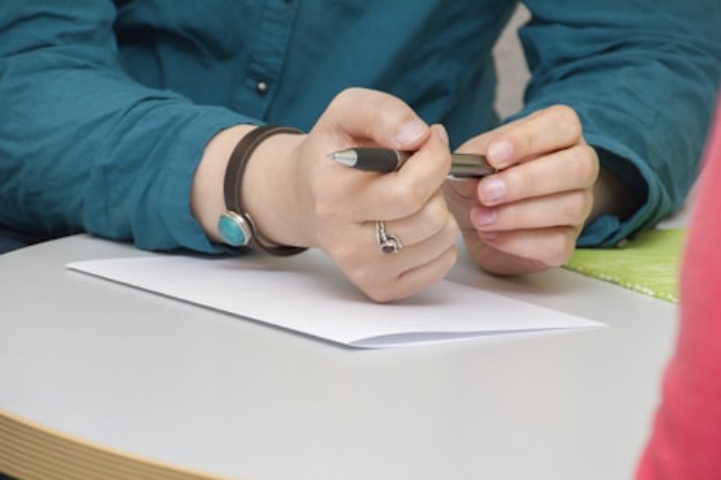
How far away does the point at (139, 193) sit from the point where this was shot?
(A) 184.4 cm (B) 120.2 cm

B

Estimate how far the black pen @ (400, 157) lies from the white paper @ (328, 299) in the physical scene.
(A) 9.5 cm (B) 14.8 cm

A

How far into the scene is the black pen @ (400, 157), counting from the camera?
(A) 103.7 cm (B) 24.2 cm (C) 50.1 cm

A

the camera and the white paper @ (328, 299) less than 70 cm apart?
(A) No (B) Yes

A

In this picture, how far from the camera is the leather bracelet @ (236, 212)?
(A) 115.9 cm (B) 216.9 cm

A

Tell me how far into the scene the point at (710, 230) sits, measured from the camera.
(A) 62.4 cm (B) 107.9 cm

A

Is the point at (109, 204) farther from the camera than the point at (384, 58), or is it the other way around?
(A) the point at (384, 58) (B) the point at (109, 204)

A

